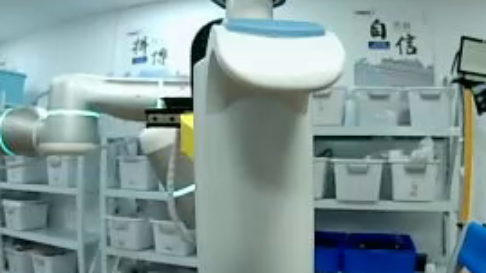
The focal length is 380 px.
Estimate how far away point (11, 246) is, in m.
3.01
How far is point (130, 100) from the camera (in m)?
0.80
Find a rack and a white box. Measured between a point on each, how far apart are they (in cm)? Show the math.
Rack: at (89, 270), depth ≈ 282.9 cm
White box: at (356, 176), depth ≈ 203.9 cm
Difference in the image plane ≈ 206.8 cm
Depth difference = 282.9 - 203.9 = 79.0 cm
Total distance = sqrt(difference in the image plane^2 + depth difference^2) = sqrt(206.8^2 + 79.0^2) = 221.4 cm
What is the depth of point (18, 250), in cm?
293.6
